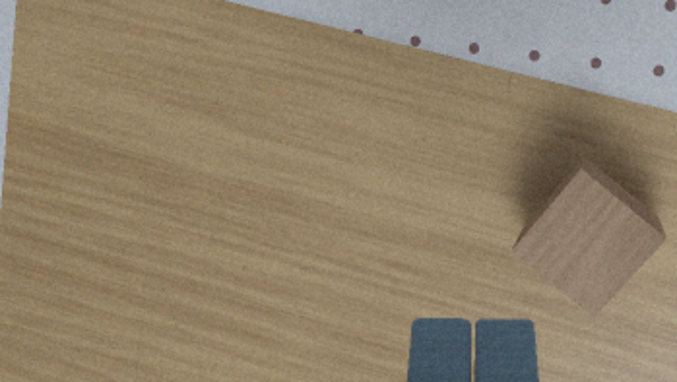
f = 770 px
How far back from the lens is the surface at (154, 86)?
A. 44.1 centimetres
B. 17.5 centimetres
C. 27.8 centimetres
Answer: C
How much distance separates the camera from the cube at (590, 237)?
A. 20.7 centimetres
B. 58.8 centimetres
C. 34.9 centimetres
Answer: A
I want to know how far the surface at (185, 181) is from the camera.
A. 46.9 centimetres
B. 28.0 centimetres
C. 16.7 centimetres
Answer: B
